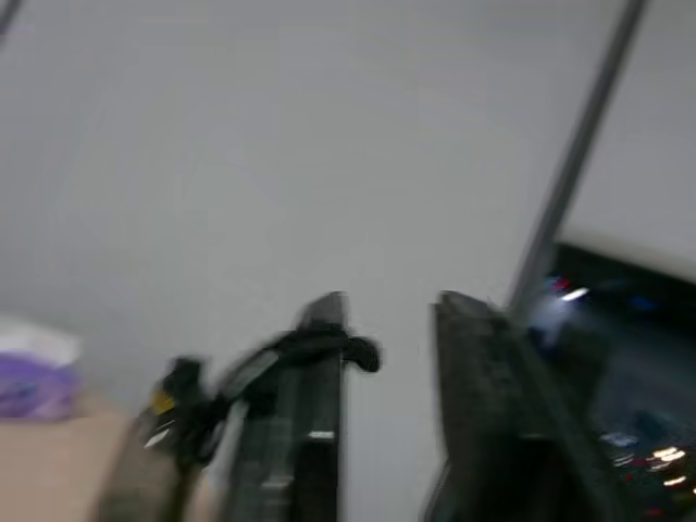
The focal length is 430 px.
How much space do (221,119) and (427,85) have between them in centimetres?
41.4

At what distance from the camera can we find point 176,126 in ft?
2.861

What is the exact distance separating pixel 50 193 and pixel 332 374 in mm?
1042

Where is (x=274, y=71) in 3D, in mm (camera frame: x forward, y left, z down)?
(854, 134, -380)

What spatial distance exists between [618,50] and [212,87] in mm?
784

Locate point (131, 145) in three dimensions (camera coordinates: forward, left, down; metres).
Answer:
(0.887, 0.438, -0.242)

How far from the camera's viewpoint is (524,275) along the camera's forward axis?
766 millimetres

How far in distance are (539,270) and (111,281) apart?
83.0 centimetres

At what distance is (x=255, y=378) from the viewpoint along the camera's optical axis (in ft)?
0.240

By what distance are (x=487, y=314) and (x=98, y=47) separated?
1.097 metres

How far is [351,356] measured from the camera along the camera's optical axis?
3.26 inches

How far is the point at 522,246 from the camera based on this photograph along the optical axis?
2.526ft

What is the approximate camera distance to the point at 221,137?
0.865 m

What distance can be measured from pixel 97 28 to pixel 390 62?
25.13 inches

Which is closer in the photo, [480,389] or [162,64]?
[480,389]

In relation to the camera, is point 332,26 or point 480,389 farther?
point 332,26

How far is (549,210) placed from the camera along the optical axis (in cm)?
77.5

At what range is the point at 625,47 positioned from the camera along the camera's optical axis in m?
0.797

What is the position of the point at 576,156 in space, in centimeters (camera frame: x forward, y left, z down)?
(78.2, -43.1, -19.4)

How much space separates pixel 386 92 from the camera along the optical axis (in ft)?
2.728
